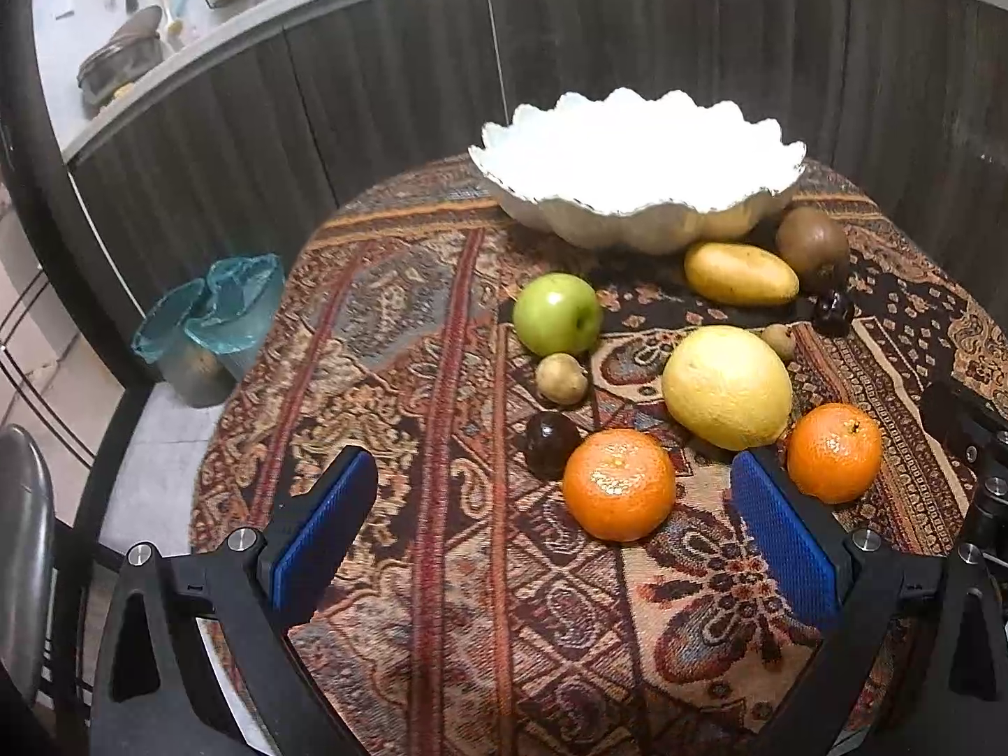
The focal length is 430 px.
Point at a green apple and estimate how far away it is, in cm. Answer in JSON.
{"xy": [557, 314], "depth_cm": 22.3}
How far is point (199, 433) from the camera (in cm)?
82.3
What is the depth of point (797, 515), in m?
0.074
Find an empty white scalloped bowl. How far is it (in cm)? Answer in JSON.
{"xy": [633, 170], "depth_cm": 41.1}
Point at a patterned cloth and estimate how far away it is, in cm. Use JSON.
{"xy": [434, 383], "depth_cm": 23.7}
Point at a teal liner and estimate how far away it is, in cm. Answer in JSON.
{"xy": [210, 321], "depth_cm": 74.3}
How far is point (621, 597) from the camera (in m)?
0.145
